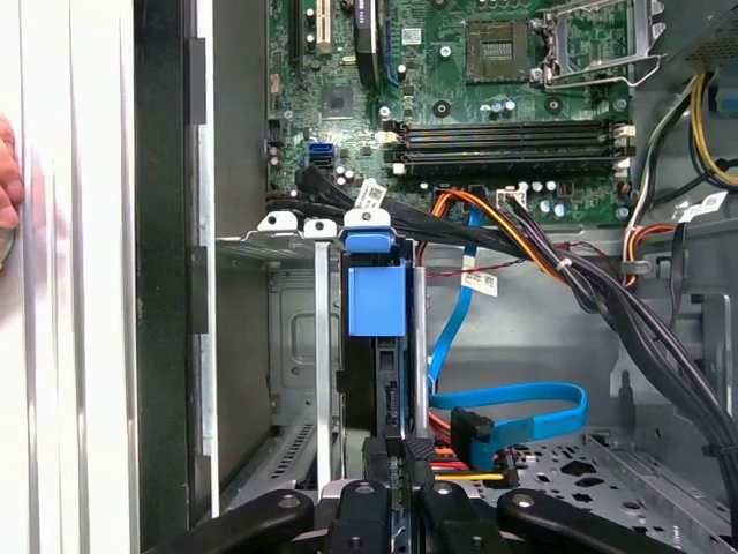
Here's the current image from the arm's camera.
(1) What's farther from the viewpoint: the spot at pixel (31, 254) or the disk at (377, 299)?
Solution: The spot at pixel (31, 254).
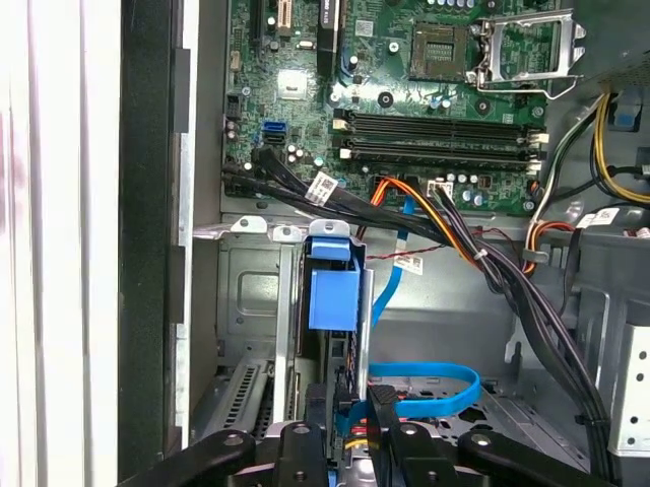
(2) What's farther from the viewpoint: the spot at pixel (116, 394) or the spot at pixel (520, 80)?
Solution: The spot at pixel (520, 80).
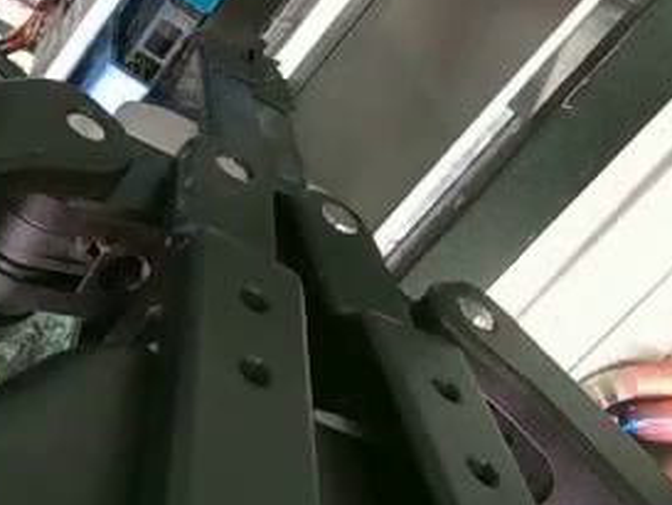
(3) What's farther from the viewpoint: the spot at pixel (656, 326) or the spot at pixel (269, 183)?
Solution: The spot at pixel (656, 326).
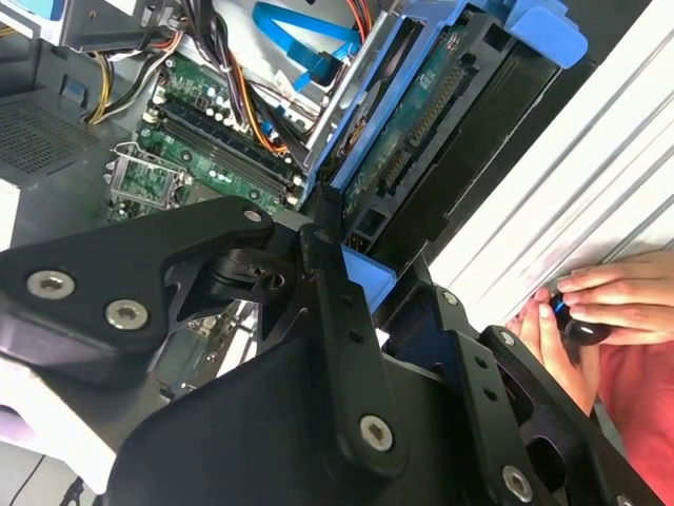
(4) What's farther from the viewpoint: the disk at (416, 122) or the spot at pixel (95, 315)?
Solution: The disk at (416, 122).
